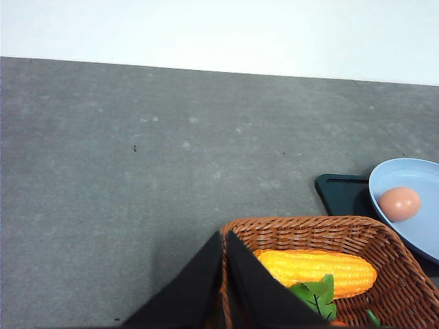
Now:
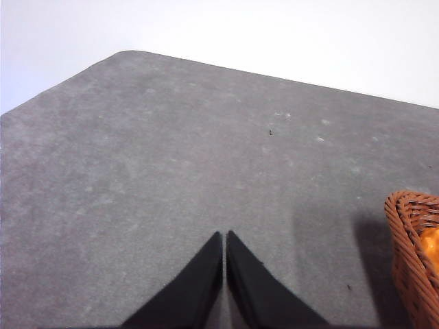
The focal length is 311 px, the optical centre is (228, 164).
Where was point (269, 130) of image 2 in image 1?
[134, 145]
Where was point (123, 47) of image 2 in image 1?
out of view
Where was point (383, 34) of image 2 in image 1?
[240, 13]
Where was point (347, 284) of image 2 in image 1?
hidden
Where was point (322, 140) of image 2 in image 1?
[188, 146]
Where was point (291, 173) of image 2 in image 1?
[153, 197]
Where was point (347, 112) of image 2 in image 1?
[216, 101]
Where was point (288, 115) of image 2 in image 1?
[155, 119]
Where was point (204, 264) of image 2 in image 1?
on the gripper
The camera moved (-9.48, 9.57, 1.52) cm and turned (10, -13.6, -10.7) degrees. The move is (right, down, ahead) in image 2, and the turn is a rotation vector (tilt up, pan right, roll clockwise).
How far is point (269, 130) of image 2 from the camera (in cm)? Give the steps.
Match in image 1: (134, 145)
Lens distortion: small
With the camera's turn undone = (134, 145) rotated by (-10, 13.6, 10.7) degrees = (210, 189)
Disparity in x = 210 − 269 = -59 px
Pixels from centre = 210 − 228 = -18 px
Depth = (focal length × move right − pixels from centre × move ahead) ÷ disparity = (311 × (-9.48) − (-18) × 1.52) ÷ (-59) = (-2948.28 − (-27.36)) ÷ (-59) = -2920.92 ÷ (-59) = 49.5 cm
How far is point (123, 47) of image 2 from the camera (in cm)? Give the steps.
Match in image 1: out of view, so can't triangulate
Depth ≈ 73.3 cm
